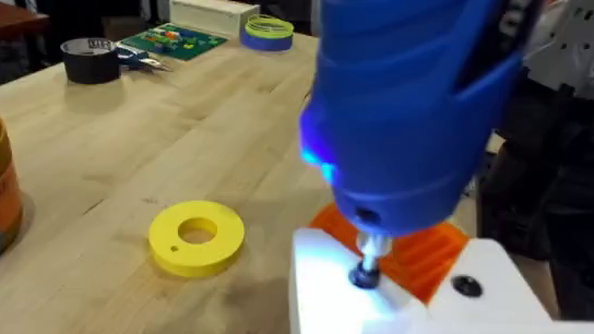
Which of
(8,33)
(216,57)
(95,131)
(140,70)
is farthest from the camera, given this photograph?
(8,33)

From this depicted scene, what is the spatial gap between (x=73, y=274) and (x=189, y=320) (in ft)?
0.366

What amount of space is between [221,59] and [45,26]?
80.1 centimetres

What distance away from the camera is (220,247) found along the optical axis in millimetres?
356

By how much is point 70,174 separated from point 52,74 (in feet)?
0.979

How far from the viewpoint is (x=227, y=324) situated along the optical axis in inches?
12.17

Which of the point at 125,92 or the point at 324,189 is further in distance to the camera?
the point at 125,92

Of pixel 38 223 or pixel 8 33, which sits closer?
pixel 38 223

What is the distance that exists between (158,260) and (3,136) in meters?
0.161

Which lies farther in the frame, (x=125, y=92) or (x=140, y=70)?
(x=140, y=70)

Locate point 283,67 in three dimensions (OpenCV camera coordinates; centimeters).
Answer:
(-2.8, -19.8, 79.7)

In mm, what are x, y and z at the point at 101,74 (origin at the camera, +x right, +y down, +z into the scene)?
(-317, -149, 632)

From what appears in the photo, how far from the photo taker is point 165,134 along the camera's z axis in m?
0.532

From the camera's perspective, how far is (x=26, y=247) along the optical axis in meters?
0.345

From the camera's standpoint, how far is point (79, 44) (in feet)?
2.136

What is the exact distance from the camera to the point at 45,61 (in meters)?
2.435

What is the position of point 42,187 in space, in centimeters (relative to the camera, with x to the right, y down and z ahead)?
(-27.5, 2.2, 41.4)

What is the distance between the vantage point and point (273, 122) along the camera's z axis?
600 mm

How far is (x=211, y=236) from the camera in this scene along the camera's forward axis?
1.255 ft

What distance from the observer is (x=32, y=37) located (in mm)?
2325

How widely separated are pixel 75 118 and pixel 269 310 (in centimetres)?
40.1

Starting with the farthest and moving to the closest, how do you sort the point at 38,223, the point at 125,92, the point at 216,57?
the point at 216,57, the point at 125,92, the point at 38,223

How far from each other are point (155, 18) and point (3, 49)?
130.8cm
